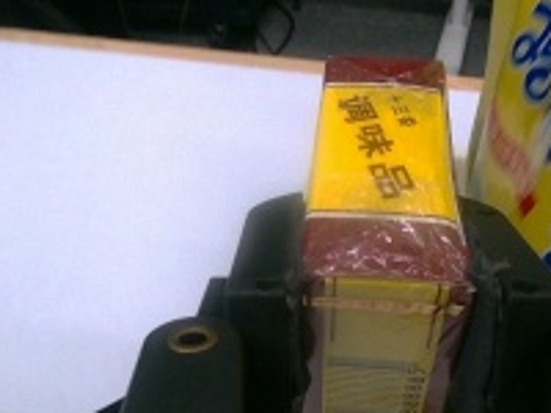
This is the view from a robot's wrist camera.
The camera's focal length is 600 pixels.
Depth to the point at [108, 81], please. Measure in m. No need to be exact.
Depth: 0.39 m.
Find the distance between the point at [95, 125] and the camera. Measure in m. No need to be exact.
The depth is 0.36 m.
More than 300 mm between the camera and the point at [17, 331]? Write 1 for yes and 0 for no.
0
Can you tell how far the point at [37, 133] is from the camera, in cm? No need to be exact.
35 cm or so.
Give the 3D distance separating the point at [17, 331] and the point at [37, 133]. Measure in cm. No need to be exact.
Roughly 14 cm in a straight line.
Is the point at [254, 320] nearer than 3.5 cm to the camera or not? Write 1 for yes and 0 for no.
0
